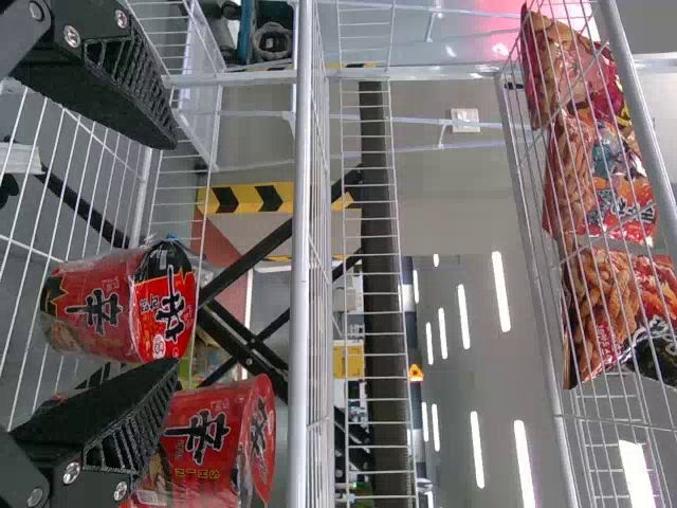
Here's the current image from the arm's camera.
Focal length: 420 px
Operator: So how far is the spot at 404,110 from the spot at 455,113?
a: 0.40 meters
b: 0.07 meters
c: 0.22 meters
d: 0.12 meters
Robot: c
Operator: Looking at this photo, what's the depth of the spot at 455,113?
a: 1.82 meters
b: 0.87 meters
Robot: a
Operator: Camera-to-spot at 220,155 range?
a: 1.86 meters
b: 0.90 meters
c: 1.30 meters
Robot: a
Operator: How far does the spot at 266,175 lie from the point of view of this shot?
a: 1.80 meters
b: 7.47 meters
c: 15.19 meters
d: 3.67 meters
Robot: a
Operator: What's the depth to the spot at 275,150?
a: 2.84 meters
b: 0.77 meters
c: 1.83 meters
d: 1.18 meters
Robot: c
